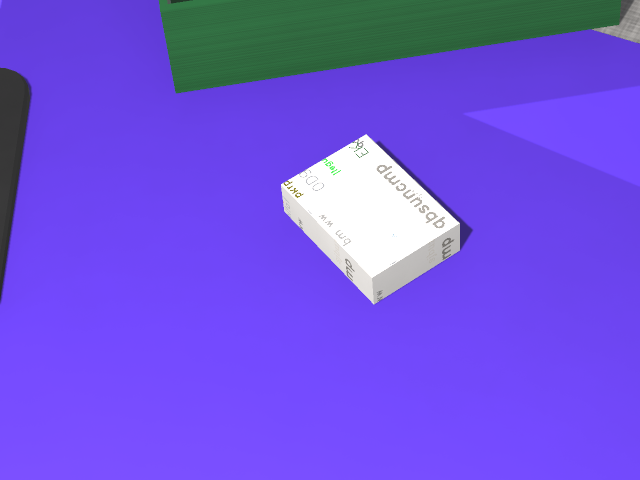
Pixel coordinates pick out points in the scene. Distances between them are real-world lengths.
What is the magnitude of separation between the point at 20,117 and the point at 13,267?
0.386 feet

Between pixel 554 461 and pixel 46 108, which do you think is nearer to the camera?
pixel 554 461

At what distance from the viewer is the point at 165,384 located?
1.030 m

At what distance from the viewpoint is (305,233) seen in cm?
109.3

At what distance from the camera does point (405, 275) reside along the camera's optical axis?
1.057 metres

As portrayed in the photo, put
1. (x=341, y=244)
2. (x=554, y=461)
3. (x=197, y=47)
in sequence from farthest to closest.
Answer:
(x=197, y=47) → (x=341, y=244) → (x=554, y=461)

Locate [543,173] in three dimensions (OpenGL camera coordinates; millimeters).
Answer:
(140, 42, -1112)

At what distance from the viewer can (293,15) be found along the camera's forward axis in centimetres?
113.9

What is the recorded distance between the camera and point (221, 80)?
1174mm

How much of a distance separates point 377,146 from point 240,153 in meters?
0.096

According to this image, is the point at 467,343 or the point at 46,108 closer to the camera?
the point at 467,343

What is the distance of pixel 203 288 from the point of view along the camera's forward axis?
107.3cm

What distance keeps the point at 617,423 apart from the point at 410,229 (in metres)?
0.169

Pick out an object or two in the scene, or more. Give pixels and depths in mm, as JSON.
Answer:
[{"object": "box", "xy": [371, 218], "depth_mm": 1063}]

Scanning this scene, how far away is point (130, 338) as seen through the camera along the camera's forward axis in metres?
1.053

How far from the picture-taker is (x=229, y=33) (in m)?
1.143

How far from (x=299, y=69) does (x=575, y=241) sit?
0.227 metres

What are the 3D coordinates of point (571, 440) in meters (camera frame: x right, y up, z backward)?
(0.140, -0.112, -0.988)
